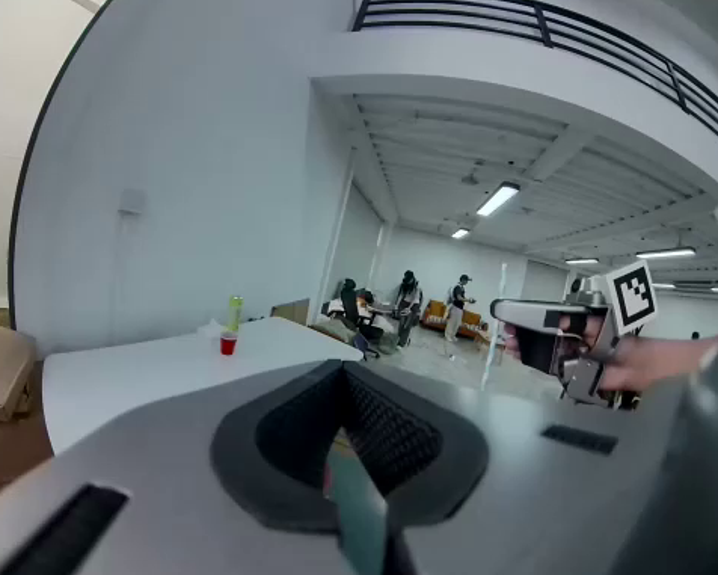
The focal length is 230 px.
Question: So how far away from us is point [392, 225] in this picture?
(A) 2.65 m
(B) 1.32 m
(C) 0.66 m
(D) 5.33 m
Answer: (D) 5.33 m

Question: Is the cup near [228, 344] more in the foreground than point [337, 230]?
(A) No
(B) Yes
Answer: (B) Yes

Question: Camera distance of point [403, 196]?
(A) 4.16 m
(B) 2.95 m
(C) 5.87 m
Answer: (A) 4.16 m

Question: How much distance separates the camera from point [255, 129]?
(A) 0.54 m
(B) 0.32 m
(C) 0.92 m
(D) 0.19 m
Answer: (C) 0.92 m

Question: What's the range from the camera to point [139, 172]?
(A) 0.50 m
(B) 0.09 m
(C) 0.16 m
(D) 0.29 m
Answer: (A) 0.50 m

